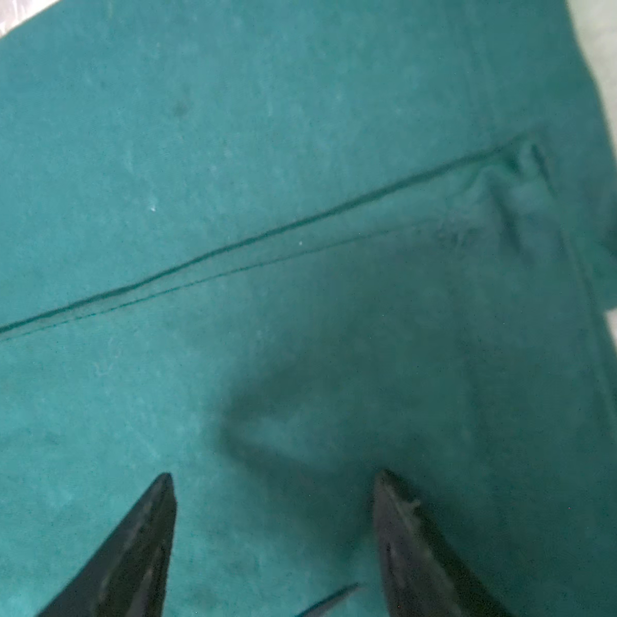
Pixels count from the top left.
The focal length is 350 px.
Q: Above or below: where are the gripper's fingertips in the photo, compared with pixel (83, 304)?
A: Below
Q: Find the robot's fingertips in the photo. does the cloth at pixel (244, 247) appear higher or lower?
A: Higher
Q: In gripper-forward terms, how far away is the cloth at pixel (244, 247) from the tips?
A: Approx. 4.7cm
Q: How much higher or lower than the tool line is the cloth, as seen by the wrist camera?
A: 5.2cm up
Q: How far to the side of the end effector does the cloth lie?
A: 0.8cm to the left
